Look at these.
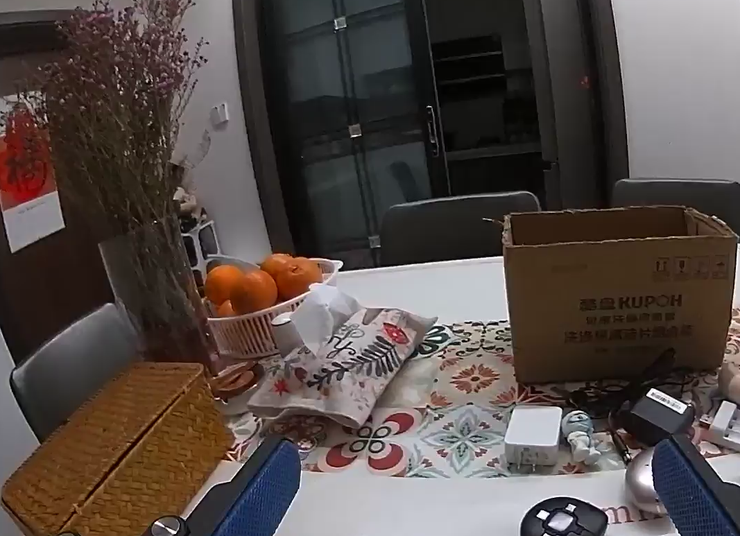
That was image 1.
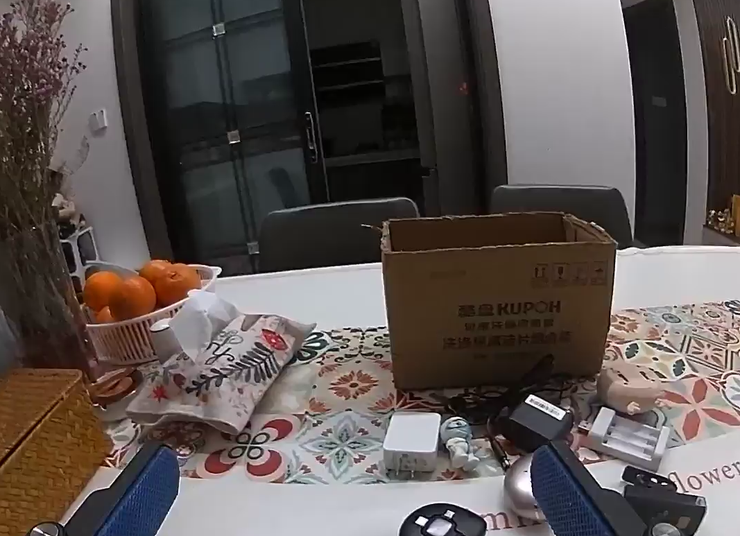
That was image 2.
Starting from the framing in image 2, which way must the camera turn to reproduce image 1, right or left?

Left

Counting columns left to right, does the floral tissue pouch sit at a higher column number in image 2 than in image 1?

No

